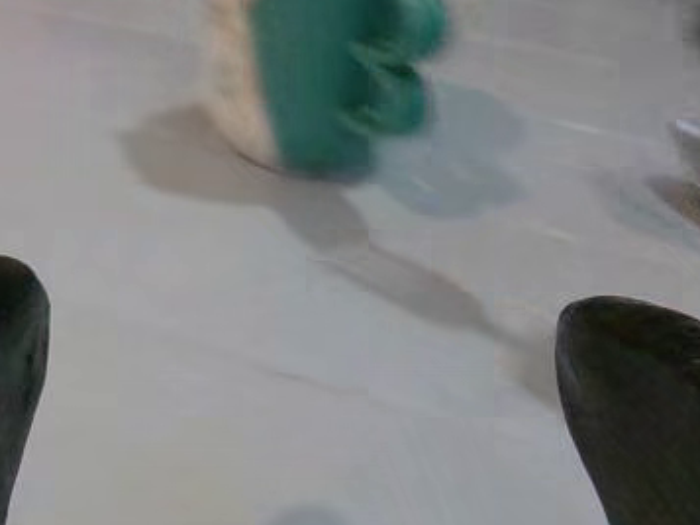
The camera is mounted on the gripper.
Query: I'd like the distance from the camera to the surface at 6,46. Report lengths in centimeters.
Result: About 35.6cm.
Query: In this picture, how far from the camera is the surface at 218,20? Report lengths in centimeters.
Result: About 26.8cm.
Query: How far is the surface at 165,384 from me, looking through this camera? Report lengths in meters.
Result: About 0.197m.
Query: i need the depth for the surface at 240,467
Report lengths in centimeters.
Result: About 18.0cm.
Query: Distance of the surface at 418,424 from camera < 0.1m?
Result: No.
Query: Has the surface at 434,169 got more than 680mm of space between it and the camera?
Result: No.
